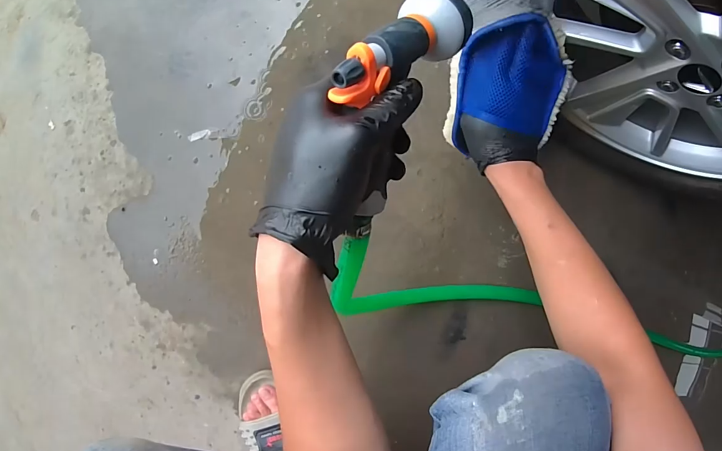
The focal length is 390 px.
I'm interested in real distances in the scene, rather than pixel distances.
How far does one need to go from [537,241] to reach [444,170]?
232 mm

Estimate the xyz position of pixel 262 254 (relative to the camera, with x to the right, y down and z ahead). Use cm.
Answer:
(-5.9, 1.8, 22.4)

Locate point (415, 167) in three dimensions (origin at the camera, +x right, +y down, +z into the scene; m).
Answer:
(0.082, -0.087, 0.573)

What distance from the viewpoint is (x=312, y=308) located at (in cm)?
23.6

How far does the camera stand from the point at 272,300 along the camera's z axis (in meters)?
0.225

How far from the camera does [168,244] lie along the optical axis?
53.0cm

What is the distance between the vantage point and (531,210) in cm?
37.8

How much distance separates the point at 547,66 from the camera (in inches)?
14.45

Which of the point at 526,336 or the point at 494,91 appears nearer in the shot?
the point at 494,91

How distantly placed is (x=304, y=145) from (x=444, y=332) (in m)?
0.452

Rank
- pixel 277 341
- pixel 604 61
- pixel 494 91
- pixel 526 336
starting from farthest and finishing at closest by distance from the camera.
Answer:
pixel 526 336, pixel 604 61, pixel 494 91, pixel 277 341

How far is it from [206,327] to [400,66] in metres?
0.480

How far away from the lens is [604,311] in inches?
11.98

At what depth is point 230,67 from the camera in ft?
1.740

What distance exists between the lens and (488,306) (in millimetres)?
581

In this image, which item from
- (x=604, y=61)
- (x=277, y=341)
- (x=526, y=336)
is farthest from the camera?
(x=526, y=336)

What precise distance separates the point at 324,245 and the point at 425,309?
15.29 inches

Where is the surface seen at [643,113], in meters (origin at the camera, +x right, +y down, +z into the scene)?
(0.406, -0.162, 0.431)

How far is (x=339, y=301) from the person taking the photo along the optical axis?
0.368 meters

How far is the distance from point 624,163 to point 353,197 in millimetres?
563

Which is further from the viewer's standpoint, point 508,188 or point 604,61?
point 604,61

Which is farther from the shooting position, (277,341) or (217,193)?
(217,193)

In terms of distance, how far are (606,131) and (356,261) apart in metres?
0.452
